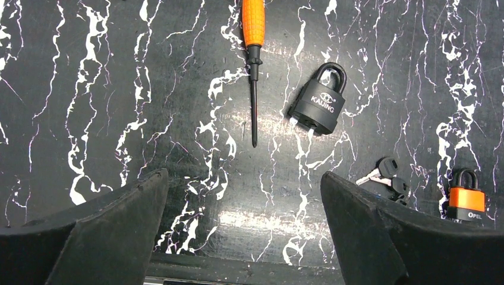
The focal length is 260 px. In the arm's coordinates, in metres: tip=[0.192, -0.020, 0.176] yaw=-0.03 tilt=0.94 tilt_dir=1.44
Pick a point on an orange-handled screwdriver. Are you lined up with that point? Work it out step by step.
Orange-handled screwdriver: at (252, 13)
Going straight down, the gripper lands at: (225, 166)
Gap right in the image ≈ 0.029 m
Gap up in the image ≈ 0.180 m
Image right, in the arm's axes = (cos(yaw), sin(yaw)) = (cos(-0.03), sin(-0.03)) = (1.000, -0.030)
Image up, in the arm's axes = (-sin(yaw), cos(yaw)) = (0.030, 1.000)
Move = gap right × image right + gap up × image up = 0.029 × (1.000, -0.030) + 0.180 × (0.030, 1.000) = (0.034, 0.179) m
Target = tip + move = (0.192, -0.020) + (0.034, 0.179) = (0.226, 0.159) m
Distance to move = √(0.034² + 0.179²) = 0.182 m
Lined up (within 0.02 m)? 0.182 ≥ 0.02, so no
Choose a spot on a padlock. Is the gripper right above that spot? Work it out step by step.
Padlock: at (317, 106)
Going straight down, the gripper lands at: (225, 166)
Gap right in the image ≈ 0.106 m
Gap up in the image ≈ 0.072 m
Image right, in the arm's axes = (cos(yaw), sin(yaw)) = (cos(-0.03), sin(-0.03)) = (1.000, -0.030)
Image up, in the arm's axes = (-sin(yaw), cos(yaw)) = (0.030, 1.000)
Move = gap right × image right + gap up × image up = 0.106 × (1.000, -0.030) + 0.072 × (0.030, 1.000) = (0.108, 0.069) m
Target = tip + move = (0.192, -0.020) + (0.108, 0.069) = (0.300, 0.049) m
Distance to move = √(0.108² + 0.069²) = 0.128 m
Lined up (within 0.02 m)? 0.128 ≥ 0.02, so no
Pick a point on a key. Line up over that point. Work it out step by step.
Key: at (387, 168)
Going straight down, the gripper lands at: (225, 166)
Gap right in the image ≈ 0.214 m
Gap up in the image ≈ -0.003 m
Image right, in the arm's axes = (cos(yaw), sin(yaw)) = (cos(-0.03), sin(-0.03)) = (1.000, -0.030)
Image up, in the arm's axes = (-sin(yaw), cos(yaw)) = (0.030, 1.000)
Move = gap right × image right + gap up × image up = 0.214 × (1.000, -0.030) + (-0.003) × (0.030, 1.000) = (0.214, -0.009) m
Target = tip + move = (0.192, -0.020) + (0.214, -0.009) = (0.406, -0.029) m
Distance to move = √(0.214² + (-0.009)²) = 0.214 m
Lined up before the move (within 0.02 m)? 0.214 ≥ 0.02, so no
